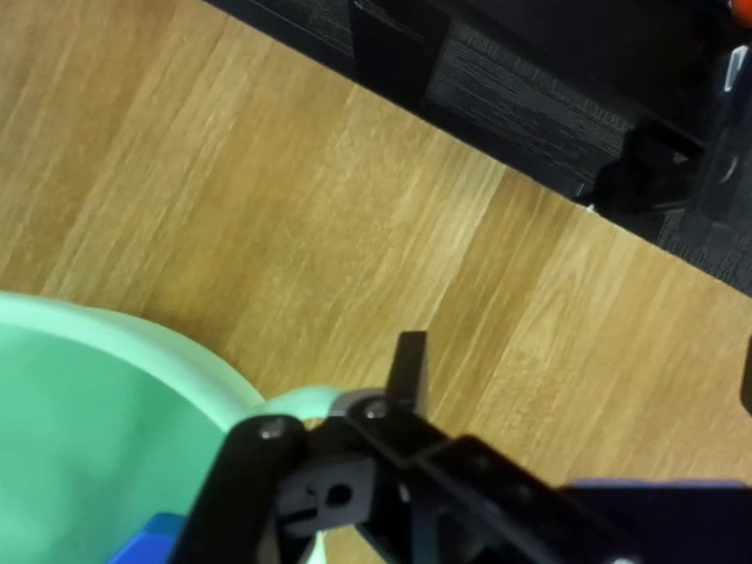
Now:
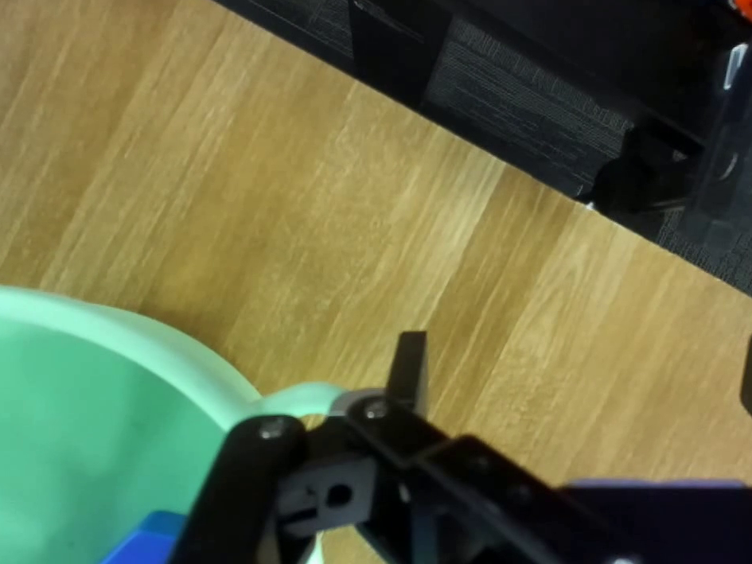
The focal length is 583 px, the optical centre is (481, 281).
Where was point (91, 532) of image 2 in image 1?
[95, 535]
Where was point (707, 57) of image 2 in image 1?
[706, 59]
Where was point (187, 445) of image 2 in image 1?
[190, 448]
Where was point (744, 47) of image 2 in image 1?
[744, 49]
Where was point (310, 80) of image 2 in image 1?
[310, 84]
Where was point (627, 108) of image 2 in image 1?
[626, 110]
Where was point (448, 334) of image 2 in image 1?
[449, 337]
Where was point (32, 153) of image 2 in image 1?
[33, 158]
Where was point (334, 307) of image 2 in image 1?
[335, 310]
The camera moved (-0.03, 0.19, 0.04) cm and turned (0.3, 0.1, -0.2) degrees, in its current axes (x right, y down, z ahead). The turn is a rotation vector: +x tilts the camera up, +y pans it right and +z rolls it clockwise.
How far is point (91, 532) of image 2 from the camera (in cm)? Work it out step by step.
In image 1: (95, 535)
Lens distortion: small
Without the rotation = (95, 535) rotated by (-0.3, -0.1, 0.2) degrees = (92, 538)
Shift in y = 538 − 532 = 6 px, too small to triangulate
Depth by eye ≈ 18.8 cm
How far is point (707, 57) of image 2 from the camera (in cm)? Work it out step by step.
In image 1: (706, 59)
Lens distortion: small
Without the rotation = (706, 59) rotated by (-0.3, -0.1, 0.2) degrees = (705, 63)
Shift in y = 63 − 57 = 6 px, too small to triangulate
Depth by eye ≈ 19.7 cm
